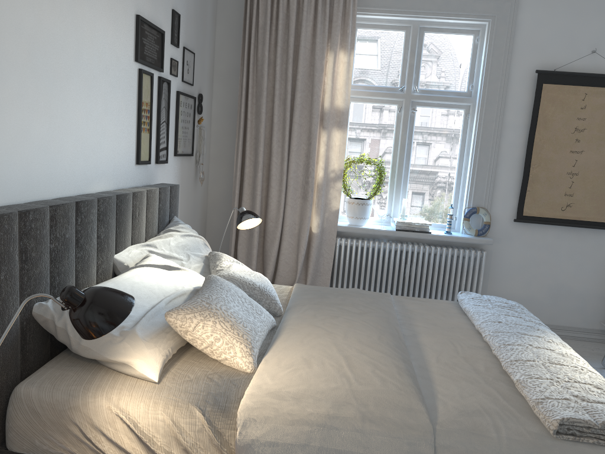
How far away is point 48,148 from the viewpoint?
79.6 inches

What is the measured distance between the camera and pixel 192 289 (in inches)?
86.2

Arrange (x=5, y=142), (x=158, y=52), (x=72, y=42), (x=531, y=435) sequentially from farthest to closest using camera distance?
(x=158, y=52) > (x=72, y=42) > (x=5, y=142) > (x=531, y=435)

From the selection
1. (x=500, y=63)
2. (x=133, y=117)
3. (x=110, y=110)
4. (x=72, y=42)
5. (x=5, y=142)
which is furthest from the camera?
(x=500, y=63)

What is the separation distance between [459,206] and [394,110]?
926mm

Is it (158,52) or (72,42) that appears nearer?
(72,42)

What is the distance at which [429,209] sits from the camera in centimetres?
427

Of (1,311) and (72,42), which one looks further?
(72,42)

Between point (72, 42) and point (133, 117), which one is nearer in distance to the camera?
point (72, 42)

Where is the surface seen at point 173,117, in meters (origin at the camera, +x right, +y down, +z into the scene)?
(-0.82, -0.76, 3.36)

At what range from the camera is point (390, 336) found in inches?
82.0

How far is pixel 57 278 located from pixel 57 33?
3.09 feet

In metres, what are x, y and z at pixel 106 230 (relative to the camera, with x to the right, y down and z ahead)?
(-0.83, -0.02, 2.21)

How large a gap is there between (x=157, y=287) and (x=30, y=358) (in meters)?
0.53

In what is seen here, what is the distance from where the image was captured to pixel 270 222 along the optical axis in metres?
4.01

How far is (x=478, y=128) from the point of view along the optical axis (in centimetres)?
400

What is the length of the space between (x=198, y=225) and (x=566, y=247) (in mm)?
2879

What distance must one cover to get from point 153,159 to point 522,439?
95.0 inches

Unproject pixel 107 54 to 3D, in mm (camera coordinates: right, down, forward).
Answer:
(-899, -840, 2413)

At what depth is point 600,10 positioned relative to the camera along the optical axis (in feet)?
12.5

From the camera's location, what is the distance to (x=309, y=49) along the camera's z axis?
151 inches

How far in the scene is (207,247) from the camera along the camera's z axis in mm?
2872

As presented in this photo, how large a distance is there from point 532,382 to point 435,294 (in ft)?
7.76
